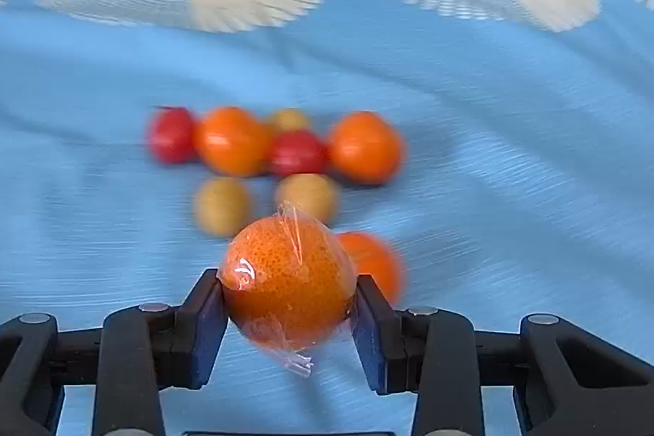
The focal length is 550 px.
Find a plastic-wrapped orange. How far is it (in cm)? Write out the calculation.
Position in the image: (285, 272)
Opposite edges: (238, 234), (334, 330)
Size in pixels = √((334 − 238)² + (330 − 234)²) = 136 px
Actual size ≈ 3.3 cm
Depth = focal length × actual size / size in pixels = 550 × 3.3 / 136 = 13.3 cm
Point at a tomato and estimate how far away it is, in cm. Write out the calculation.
Position in the image: (172, 127)
Opposite edges: (170, 107), (170, 163)
Size in pixels = 163 − 107 = 56 px
Actual size ≈ 3.0 cm
Depth = focal length × actual size / size in pixels = 550 × 3.0 / 56 = 29.5 cm
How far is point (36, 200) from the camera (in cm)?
25.7
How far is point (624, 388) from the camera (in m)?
0.062
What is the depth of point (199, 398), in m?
0.177
